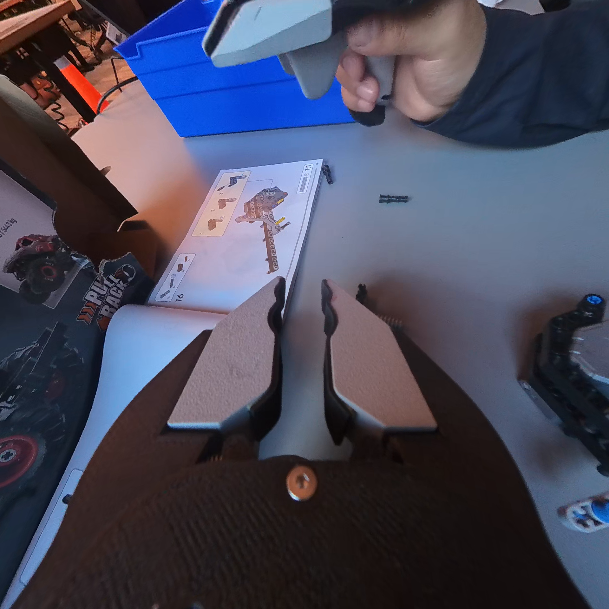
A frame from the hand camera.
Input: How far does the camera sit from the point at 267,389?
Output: approximately 2.8 inches
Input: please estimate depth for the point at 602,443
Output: approximately 4.2 inches
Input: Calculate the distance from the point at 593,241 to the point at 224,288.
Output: approximately 10.5 inches
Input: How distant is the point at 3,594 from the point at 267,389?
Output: approximately 8.4 inches
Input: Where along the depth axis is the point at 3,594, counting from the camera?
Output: approximately 5.5 inches
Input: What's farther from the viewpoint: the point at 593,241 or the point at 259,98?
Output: the point at 259,98
